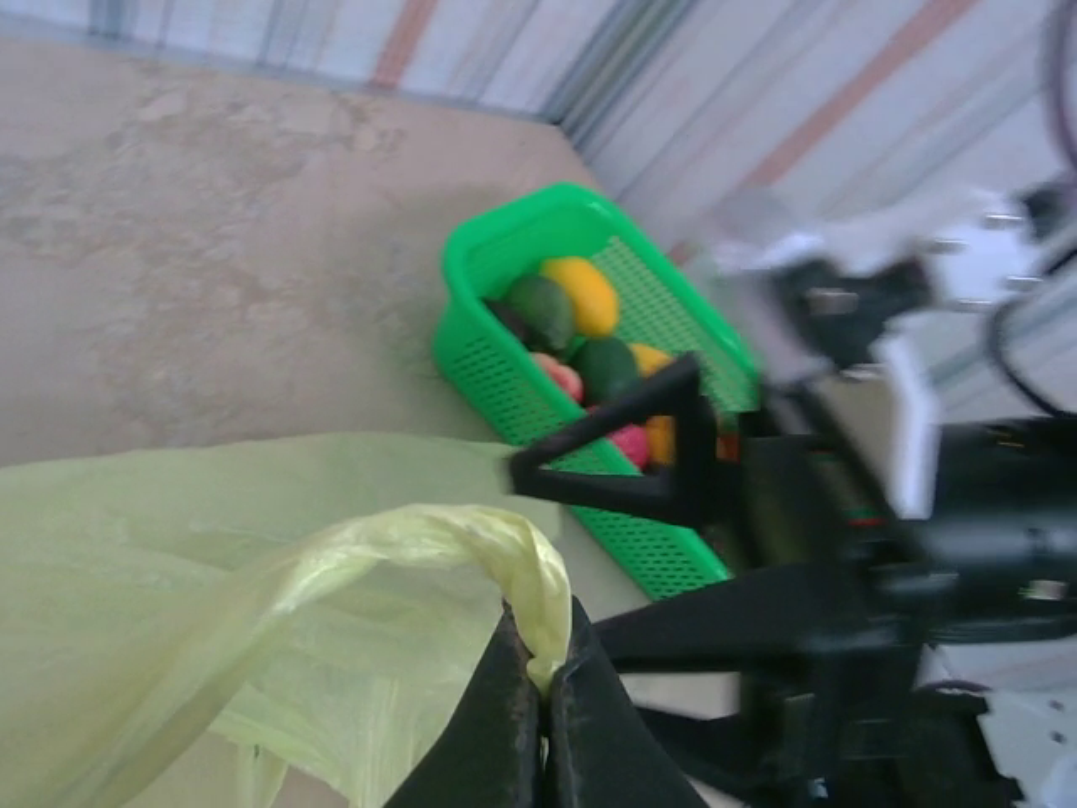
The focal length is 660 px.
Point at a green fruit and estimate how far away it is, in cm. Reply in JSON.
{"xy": [535, 298], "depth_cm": 54.6}
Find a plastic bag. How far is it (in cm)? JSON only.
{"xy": [364, 669], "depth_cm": 35.7}
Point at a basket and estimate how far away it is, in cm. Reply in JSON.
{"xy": [562, 219], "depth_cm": 60.6}
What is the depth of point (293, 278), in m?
0.481
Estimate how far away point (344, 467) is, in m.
0.418
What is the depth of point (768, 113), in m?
0.755
